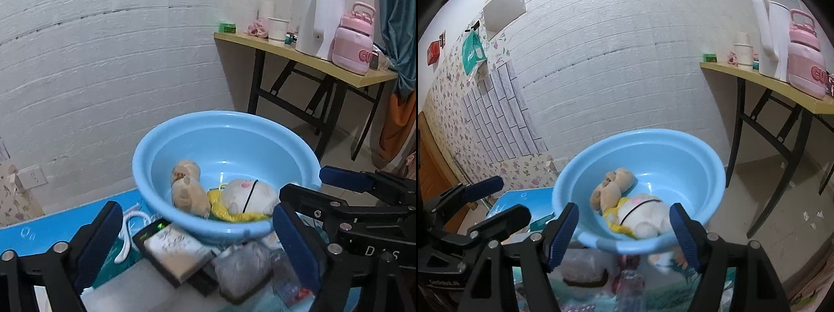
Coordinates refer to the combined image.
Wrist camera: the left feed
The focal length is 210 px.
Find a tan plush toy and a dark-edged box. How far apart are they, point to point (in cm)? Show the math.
Tan plush toy: pixel (187, 189), depth ≈ 27.6 cm
Dark-edged box: pixel (175, 251), depth ≈ 20.5 cm
Offset across the image ≈ 5.6 cm
Depth offset = 27.6 − 20.5 = 7.1 cm
Straight-line distance = √(offset across the image² + depth offset²) = √(5.6² + 7.1²) = 9.0 cm
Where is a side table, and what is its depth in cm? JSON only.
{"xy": [325, 67], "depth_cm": 41.1}
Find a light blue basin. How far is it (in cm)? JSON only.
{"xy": [161, 139], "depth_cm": 32.3}
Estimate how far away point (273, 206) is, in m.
0.237
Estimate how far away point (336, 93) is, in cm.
53.2
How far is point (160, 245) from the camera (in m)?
0.211
